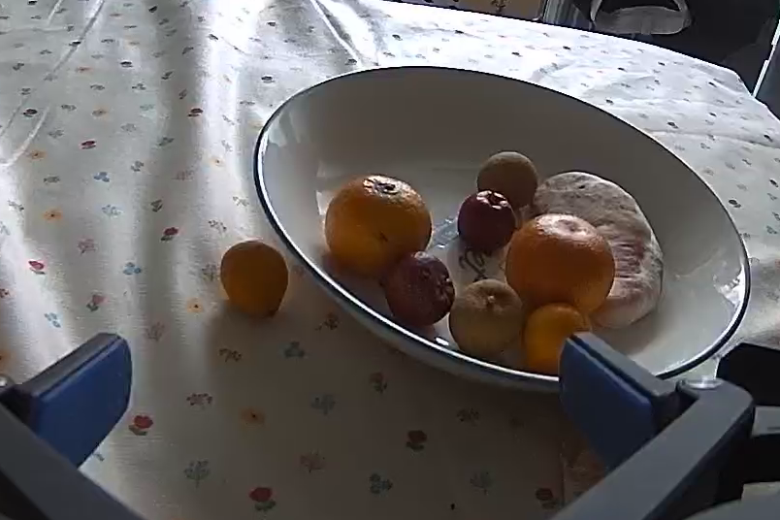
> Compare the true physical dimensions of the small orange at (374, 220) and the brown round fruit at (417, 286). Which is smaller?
brown round fruit
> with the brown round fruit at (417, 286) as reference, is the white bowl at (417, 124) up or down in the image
up
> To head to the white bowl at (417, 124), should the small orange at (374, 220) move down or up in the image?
up
